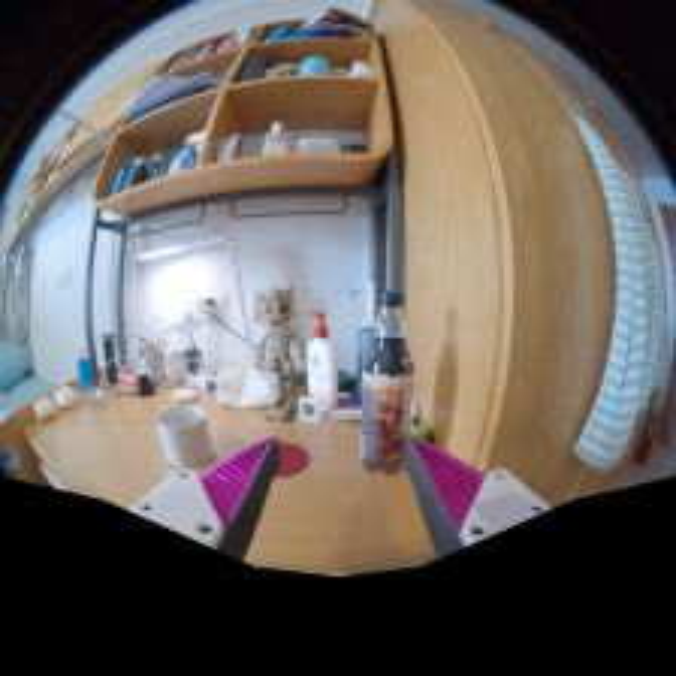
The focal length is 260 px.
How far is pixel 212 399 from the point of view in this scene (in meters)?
0.562

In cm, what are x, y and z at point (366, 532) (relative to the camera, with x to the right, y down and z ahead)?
(2.8, 20.6, 21.9)

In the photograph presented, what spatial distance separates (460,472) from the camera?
97 millimetres

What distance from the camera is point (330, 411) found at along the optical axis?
1.729 feet

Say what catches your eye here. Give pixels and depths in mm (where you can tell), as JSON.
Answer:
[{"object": "white cup", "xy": [188, 436], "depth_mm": 298}, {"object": "magenta disc", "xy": [294, 460], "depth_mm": 356}, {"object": "white bottle", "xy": [321, 366], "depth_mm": 527}, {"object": "dark cap", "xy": [393, 300], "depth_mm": 293}, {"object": "wooden desk", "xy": [137, 454], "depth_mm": 298}, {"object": "striped cloth", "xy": [620, 303]}]

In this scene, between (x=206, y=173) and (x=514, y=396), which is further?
(x=206, y=173)

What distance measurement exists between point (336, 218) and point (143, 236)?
0.678 m

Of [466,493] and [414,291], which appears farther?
[414,291]

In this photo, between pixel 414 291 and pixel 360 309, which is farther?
pixel 360 309

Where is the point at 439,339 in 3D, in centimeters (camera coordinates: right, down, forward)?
(15.9, 0.5, 40.3)

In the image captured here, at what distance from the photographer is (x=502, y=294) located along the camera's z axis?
0.765ft

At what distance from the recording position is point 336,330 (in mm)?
783

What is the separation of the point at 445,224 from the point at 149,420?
651 mm

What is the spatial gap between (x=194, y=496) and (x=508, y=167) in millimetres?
359

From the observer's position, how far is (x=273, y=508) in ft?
0.830

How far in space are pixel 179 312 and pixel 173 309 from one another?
0.027 metres

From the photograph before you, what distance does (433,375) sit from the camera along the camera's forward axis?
426 millimetres

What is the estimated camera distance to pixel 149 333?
72.6 cm
